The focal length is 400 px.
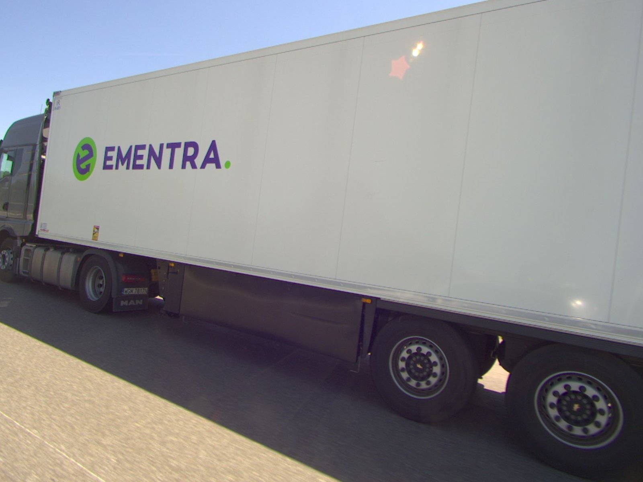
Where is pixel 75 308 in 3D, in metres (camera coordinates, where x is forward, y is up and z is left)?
(6.83, -1.17, 4.42)

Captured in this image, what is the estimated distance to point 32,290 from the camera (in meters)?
7.87

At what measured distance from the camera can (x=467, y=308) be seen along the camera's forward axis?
12.2 ft

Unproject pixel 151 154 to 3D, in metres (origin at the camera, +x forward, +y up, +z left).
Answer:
(6.14, 1.31, 2.68)

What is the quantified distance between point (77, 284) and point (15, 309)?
100 centimetres

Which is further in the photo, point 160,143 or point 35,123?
point 35,123

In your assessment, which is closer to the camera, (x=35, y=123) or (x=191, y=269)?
(x=191, y=269)

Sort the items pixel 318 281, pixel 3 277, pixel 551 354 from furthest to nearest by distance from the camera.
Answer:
pixel 3 277 > pixel 551 354 > pixel 318 281

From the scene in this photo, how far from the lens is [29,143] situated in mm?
8441

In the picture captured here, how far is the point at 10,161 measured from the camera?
8431 mm

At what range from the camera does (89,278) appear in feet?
22.2

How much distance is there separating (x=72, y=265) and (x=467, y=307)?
22.4 ft

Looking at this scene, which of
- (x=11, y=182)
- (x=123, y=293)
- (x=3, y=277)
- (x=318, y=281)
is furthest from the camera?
(x=3, y=277)

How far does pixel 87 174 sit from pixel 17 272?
132 inches

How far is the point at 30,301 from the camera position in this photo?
22.6ft

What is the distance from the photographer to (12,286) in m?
8.17

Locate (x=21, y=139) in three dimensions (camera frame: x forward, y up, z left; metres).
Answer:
(8.70, 2.22, 6.86)

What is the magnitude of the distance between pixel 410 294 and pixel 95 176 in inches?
233

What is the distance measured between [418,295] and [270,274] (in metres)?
1.80

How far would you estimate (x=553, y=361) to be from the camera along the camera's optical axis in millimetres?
4990

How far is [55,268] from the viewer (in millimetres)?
7618

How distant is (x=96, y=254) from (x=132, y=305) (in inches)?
77.1

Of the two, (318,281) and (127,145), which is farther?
(127,145)
